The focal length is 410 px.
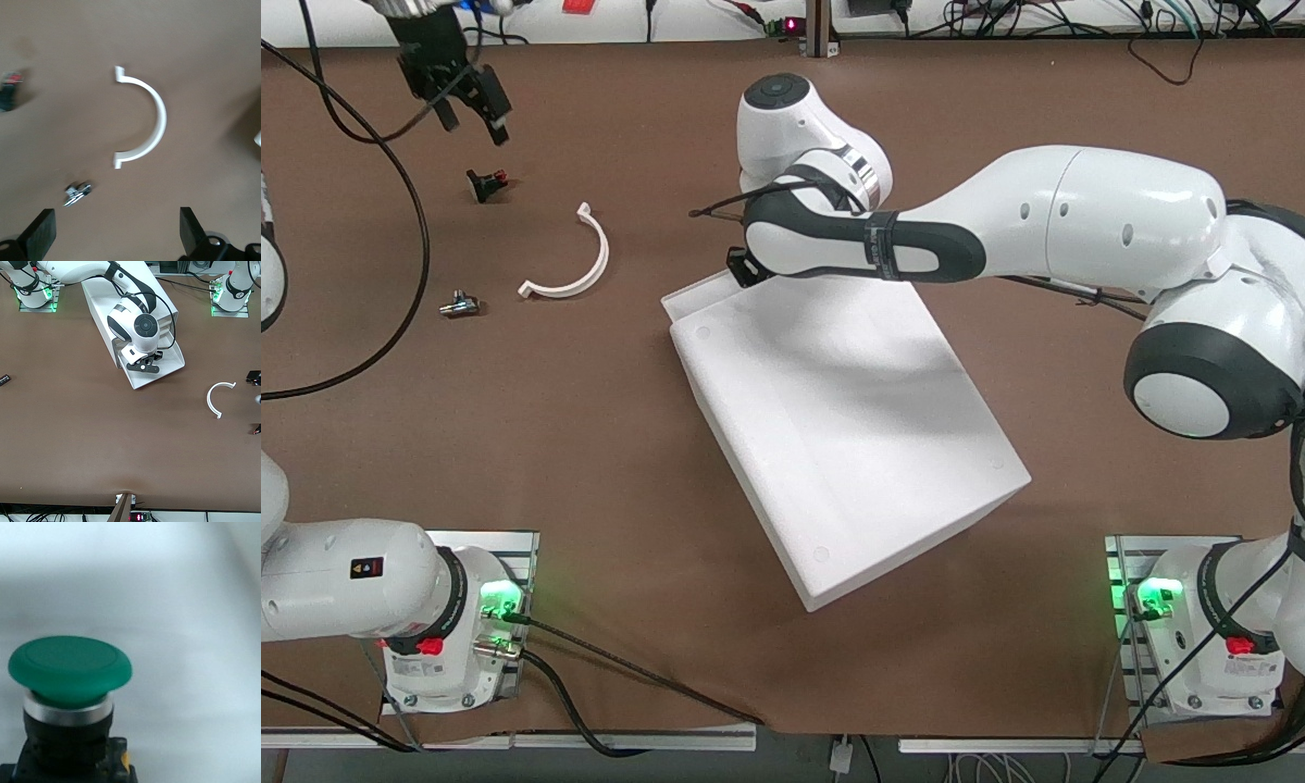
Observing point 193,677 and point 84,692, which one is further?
point 193,677

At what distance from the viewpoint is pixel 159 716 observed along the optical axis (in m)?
0.255

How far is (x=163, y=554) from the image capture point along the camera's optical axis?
8.95 inches

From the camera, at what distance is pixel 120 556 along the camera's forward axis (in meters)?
0.223

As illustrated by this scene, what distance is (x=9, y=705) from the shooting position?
243 mm

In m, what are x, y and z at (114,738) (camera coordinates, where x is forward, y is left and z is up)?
(0.153, 0.006, -0.032)

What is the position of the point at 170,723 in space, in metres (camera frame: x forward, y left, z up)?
(0.258, -0.024, -0.044)

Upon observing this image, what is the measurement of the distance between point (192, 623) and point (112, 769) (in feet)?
0.417

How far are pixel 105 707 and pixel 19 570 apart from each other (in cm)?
12.5

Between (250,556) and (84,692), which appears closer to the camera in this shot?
(84,692)

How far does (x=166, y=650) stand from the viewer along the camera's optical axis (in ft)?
0.797

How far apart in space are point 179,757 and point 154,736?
0.87 inches

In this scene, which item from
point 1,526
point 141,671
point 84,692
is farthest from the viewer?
point 141,671

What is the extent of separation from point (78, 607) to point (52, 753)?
0.113m

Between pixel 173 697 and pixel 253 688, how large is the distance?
4.9cm

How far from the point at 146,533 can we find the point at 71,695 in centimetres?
12.9

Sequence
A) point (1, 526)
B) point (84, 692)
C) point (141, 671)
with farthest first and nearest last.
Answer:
point (141, 671), point (1, 526), point (84, 692)

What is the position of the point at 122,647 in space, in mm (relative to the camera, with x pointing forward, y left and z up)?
(242, 5, 3)

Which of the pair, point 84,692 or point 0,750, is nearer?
point 84,692

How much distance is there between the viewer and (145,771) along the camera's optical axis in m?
0.266

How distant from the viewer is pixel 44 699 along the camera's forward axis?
0.128 metres

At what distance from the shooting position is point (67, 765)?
13.0cm

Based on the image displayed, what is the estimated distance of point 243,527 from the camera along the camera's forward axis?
22.9cm
